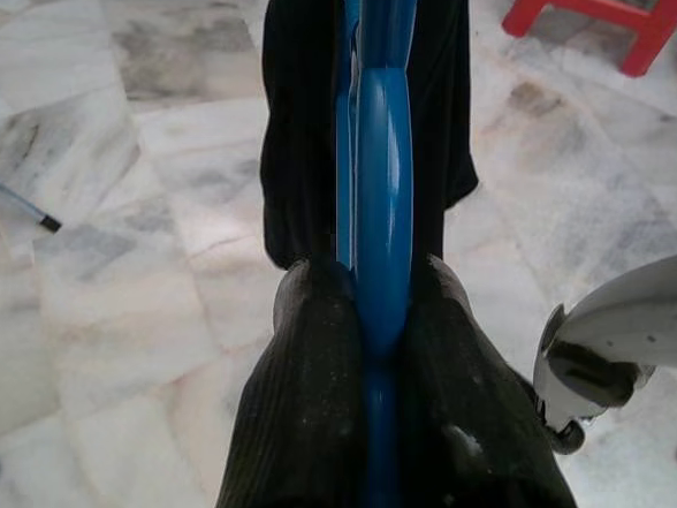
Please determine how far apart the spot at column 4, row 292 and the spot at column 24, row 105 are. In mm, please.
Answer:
About 423 millimetres, straight-line.
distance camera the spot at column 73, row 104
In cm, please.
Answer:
I'd say 97.9 centimetres.
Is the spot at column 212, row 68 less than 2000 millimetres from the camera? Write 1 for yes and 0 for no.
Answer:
1
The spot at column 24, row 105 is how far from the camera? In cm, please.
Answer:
It's about 97.6 centimetres away.
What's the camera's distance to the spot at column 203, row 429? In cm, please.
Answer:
I'd say 74.5 centimetres.
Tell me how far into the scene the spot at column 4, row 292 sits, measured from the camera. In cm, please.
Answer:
Depth: 82.1 centimetres.
